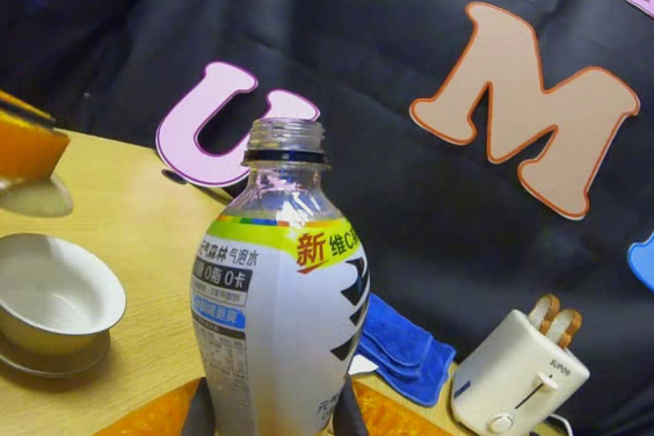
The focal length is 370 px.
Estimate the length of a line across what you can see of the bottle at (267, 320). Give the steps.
Physical size ≈ 5.0 cm
Edges: (194, 320), (363, 320)
Size in the image = 363 - 194 = 169 px
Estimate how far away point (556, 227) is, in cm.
50.5
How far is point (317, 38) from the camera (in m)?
0.692
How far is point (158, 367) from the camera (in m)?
0.252
